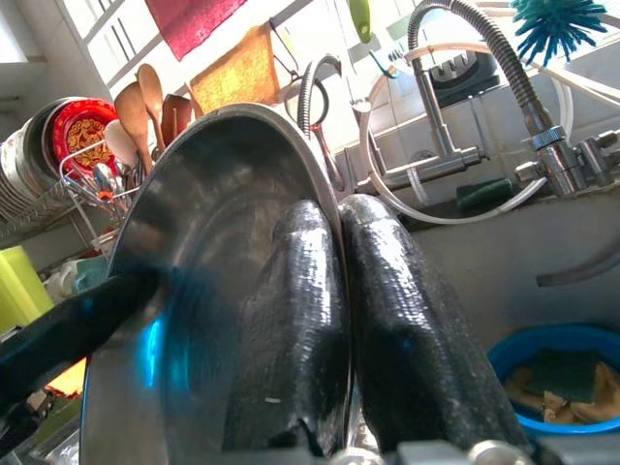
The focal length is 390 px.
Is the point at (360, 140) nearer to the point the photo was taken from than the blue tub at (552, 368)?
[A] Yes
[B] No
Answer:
B
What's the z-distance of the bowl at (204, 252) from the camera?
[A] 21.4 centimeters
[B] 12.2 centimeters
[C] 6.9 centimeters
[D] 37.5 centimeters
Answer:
A
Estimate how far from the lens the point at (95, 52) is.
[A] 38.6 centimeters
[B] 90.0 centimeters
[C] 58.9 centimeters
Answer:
B
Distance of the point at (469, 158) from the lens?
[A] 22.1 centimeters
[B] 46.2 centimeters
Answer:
B
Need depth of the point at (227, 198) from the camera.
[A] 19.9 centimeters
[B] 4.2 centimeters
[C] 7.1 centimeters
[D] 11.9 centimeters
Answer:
A
